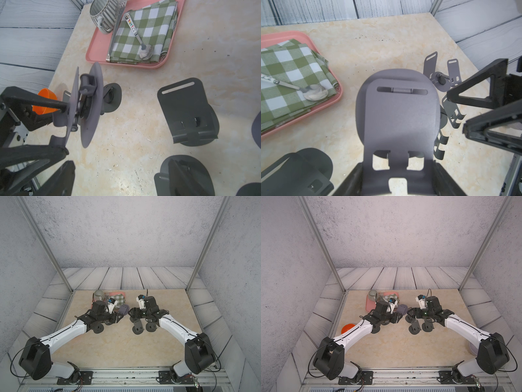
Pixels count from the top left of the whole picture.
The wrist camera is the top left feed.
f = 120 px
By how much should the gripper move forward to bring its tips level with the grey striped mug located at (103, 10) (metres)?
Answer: 0.359 m or so.
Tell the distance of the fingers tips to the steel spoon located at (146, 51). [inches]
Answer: About 10.3 in straight-line.
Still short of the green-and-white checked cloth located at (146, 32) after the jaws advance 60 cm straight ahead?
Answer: no
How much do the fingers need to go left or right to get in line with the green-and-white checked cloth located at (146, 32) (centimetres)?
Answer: My estimate is 6.4 cm right.
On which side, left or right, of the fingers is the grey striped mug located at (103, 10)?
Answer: Left!
